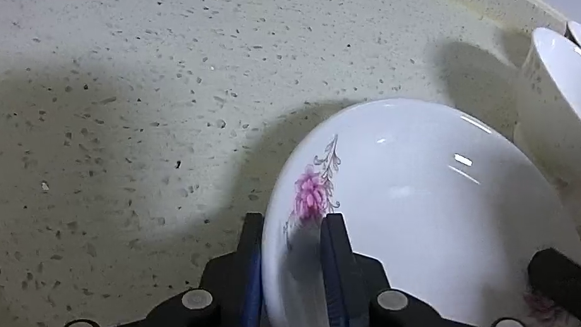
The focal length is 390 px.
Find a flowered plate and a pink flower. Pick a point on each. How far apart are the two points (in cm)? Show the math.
Flowered plate: at (432, 194), depth ≈ 16.2 cm
Pink flower: at (309, 202), depth ≈ 13.1 cm
Offset across the image ≈ 5.6 cm
Depth offset = 16.2 - 13.1 = 3.1 cm
Total distance = √(offset across the image² + depth offset²) = √(5.6² + 3.1²) = 6.4 cm
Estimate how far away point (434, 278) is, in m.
0.138
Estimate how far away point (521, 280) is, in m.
0.142
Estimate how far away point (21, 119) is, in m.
0.127
